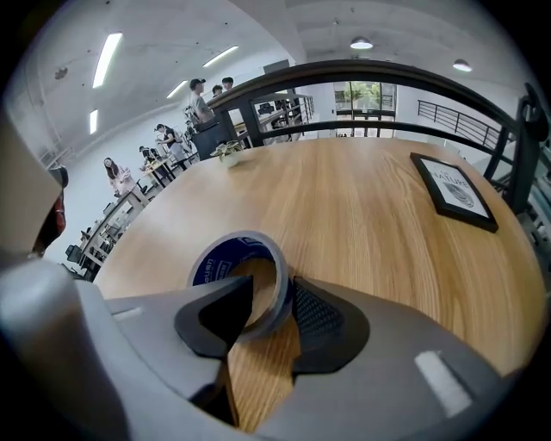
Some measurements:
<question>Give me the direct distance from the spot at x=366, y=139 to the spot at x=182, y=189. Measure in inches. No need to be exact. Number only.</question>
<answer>26</answer>
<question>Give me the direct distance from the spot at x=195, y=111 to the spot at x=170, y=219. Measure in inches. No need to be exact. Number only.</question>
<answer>90</answer>
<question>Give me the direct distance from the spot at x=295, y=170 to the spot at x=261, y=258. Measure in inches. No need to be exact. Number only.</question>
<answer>8</answer>
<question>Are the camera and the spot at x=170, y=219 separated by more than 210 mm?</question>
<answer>yes</answer>
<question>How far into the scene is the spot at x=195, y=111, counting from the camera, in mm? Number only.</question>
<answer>1515</answer>
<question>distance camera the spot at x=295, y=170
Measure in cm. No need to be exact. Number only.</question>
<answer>29</answer>
